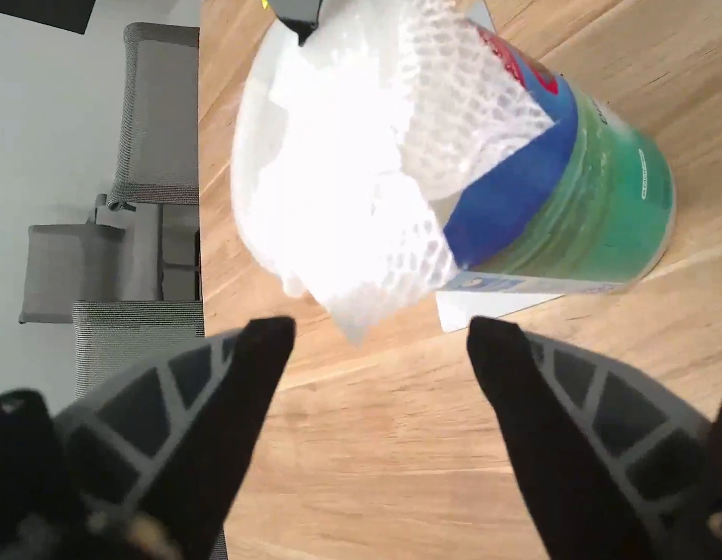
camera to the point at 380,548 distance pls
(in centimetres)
Its depth is about 43.2 centimetres.
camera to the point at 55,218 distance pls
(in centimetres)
Its depth is about 215.2 centimetres.
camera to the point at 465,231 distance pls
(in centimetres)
Its depth is about 14.6 centimetres.
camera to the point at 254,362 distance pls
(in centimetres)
Its depth is about 10.7 centimetres.
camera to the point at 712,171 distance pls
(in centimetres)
Its depth is about 23.2 centimetres.
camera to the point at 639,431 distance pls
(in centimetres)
Its depth is about 7.8 centimetres.
